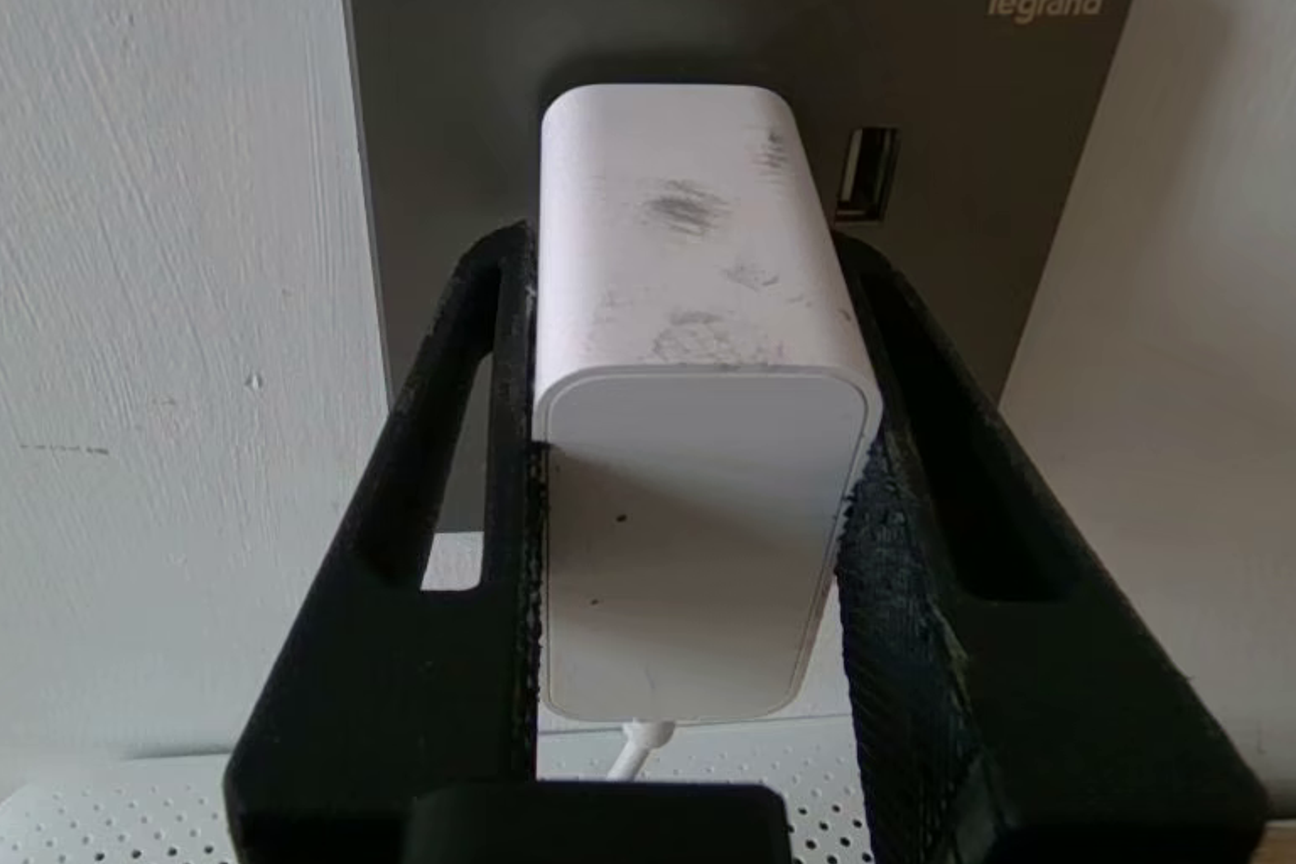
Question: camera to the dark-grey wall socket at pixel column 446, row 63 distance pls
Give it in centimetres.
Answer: 12.2

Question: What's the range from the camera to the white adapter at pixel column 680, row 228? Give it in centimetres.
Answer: 10.6

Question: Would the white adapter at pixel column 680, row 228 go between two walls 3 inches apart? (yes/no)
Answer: Yes.

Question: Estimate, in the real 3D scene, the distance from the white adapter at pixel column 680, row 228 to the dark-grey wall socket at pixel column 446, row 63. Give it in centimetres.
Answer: 3.5

